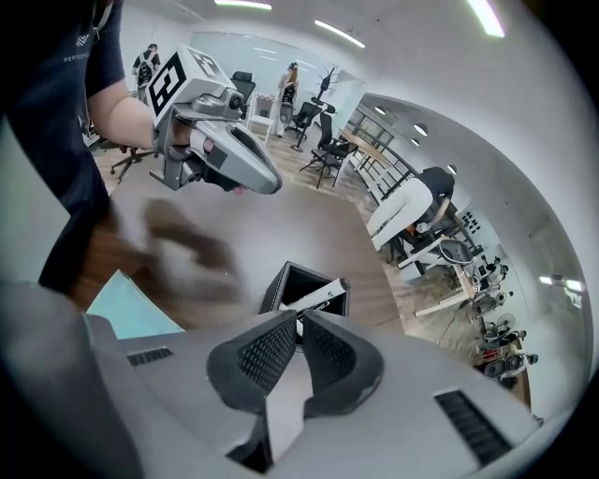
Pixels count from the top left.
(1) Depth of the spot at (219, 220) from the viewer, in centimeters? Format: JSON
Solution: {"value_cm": 28.3}
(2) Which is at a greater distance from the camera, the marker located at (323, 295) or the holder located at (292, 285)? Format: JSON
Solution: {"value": "holder"}
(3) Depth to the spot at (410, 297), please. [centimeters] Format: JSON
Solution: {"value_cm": 150.1}
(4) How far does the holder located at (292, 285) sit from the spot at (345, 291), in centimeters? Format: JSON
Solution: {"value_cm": 6.8}
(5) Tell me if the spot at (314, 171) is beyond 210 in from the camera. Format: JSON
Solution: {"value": false}
